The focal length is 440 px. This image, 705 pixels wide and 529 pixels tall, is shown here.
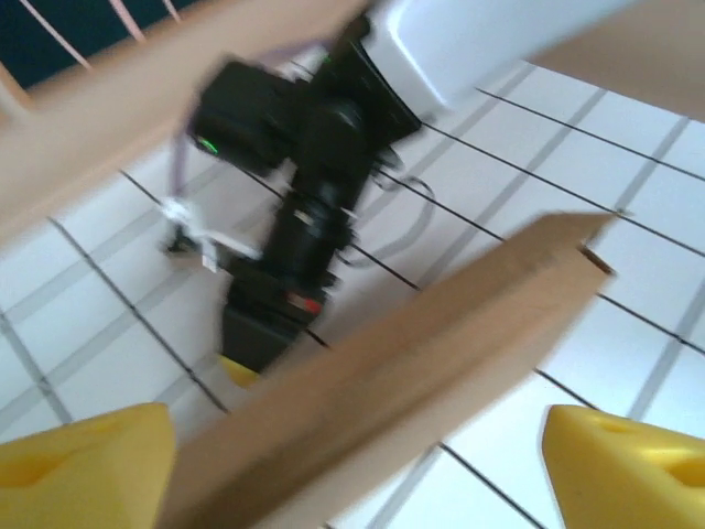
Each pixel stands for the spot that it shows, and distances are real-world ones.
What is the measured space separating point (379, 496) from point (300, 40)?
2.200 feet

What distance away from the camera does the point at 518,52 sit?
0.185m

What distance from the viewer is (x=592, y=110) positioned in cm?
53.7

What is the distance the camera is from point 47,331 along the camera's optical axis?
0.430 meters

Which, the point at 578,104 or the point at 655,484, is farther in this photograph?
the point at 578,104

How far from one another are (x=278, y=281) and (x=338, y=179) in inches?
3.01

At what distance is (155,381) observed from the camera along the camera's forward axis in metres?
0.388

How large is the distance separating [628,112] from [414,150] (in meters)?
0.267

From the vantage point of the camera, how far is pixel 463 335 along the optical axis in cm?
20.2

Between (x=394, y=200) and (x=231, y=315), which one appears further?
(x=394, y=200)

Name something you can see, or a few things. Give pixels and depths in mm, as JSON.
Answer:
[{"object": "raised cardboard wall", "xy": [441, 331], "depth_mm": 202}]

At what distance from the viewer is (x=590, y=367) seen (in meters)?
0.358

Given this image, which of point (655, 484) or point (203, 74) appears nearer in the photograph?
point (655, 484)

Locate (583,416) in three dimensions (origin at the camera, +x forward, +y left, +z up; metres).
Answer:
(0.083, -0.044, -0.028)

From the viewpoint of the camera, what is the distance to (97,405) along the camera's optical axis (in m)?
0.382

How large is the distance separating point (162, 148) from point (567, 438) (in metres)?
0.602

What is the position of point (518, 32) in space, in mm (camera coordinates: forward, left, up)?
(178, -69, 97)

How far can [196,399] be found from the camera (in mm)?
375
